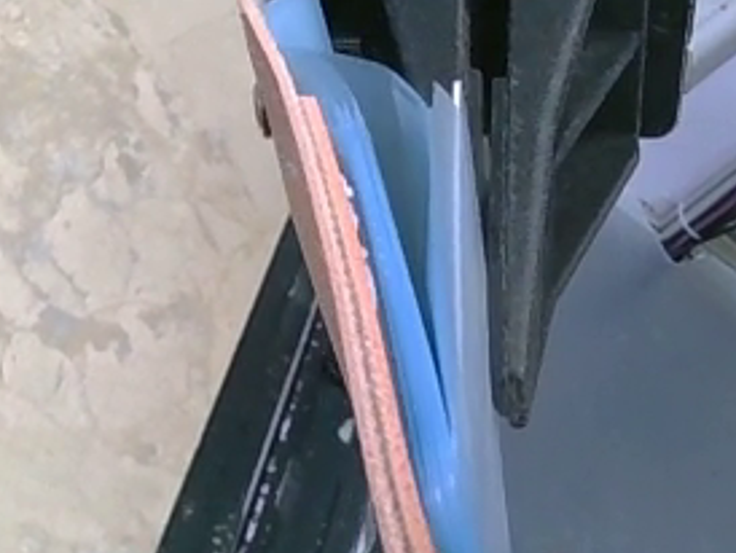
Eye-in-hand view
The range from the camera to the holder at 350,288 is 98 millimetres.
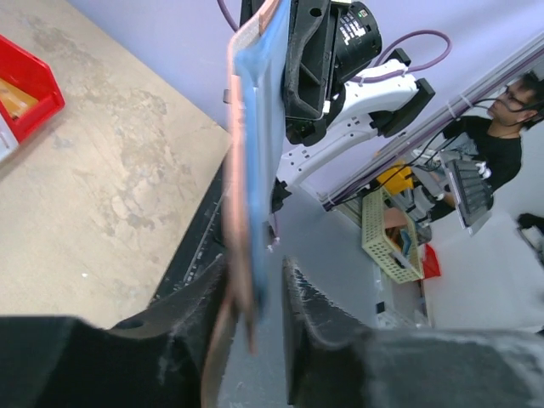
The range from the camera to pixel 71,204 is 489 millimetres.
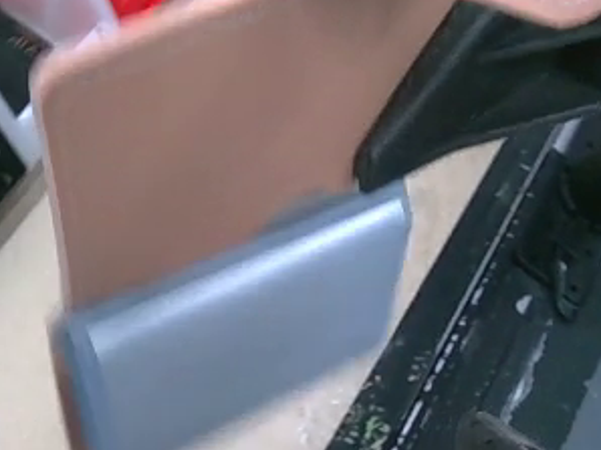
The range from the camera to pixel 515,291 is 618 millimetres.
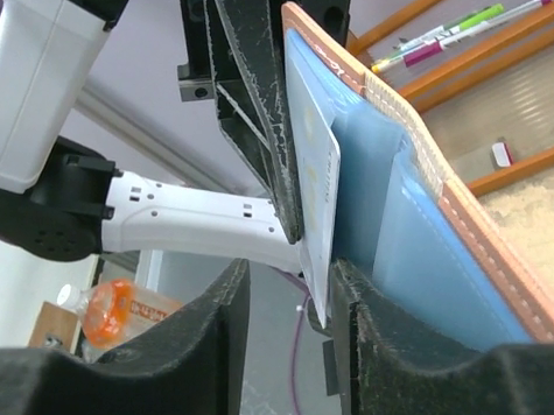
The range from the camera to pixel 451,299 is 95 millimetres.
